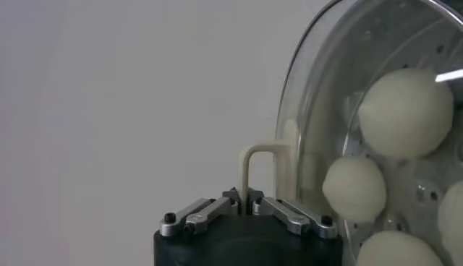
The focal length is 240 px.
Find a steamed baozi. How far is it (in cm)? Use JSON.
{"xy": [404, 112], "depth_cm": 17.6}
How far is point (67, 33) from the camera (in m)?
0.467
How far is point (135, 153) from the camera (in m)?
0.495
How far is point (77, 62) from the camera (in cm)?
47.3
